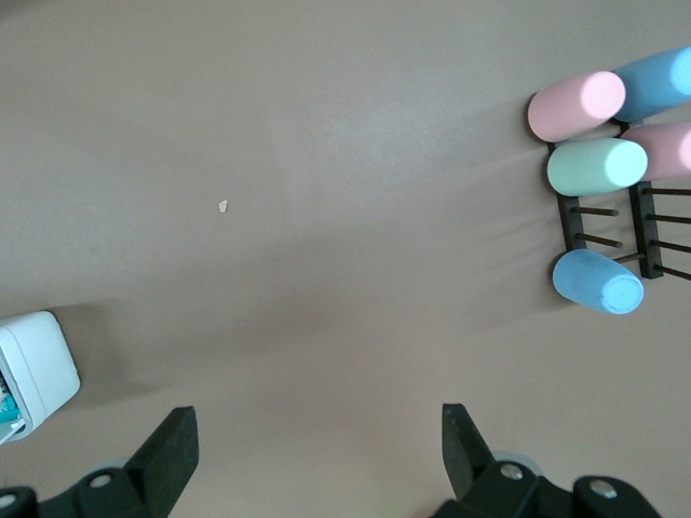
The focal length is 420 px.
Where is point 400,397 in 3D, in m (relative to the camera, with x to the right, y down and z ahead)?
(0.083, 0.221, 0.673)

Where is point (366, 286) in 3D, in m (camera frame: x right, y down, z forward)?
(0.028, 0.039, 0.636)

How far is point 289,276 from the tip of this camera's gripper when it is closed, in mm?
475

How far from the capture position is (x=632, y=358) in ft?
2.180

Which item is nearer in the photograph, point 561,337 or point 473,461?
point 473,461

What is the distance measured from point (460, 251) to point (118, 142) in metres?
0.521

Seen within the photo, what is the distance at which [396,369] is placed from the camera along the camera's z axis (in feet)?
2.175

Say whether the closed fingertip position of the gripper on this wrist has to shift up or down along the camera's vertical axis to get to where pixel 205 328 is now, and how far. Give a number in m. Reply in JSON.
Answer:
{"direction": "down", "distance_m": 0.045}

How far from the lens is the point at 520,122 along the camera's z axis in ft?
1.946

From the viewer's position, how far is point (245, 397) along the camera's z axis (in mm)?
670

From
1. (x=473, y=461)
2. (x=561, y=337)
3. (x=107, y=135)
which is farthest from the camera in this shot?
(x=561, y=337)

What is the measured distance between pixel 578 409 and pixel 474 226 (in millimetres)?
356

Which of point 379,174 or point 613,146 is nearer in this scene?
point 613,146

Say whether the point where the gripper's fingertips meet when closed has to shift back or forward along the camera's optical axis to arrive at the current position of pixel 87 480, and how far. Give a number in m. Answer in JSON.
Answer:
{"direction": "back", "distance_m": 0.061}

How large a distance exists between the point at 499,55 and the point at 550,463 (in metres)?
0.652

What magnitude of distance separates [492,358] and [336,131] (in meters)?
0.425

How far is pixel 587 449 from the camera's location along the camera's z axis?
693 mm

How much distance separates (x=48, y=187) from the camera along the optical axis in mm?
599

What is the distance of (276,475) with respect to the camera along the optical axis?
0.699 m

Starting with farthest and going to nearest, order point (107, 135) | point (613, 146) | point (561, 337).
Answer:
point (561, 337), point (107, 135), point (613, 146)

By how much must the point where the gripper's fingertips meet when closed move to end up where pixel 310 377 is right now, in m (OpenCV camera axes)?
(-0.049, 0.125, 0.500)

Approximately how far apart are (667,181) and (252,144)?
61.8 centimetres

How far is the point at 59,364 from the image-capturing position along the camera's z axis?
603 millimetres

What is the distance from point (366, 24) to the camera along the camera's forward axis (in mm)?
565

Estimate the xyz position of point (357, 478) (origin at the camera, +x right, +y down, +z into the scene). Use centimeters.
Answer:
(1.6, 36.8, 70.1)

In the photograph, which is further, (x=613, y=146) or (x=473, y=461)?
(x=613, y=146)

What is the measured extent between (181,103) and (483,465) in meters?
0.607
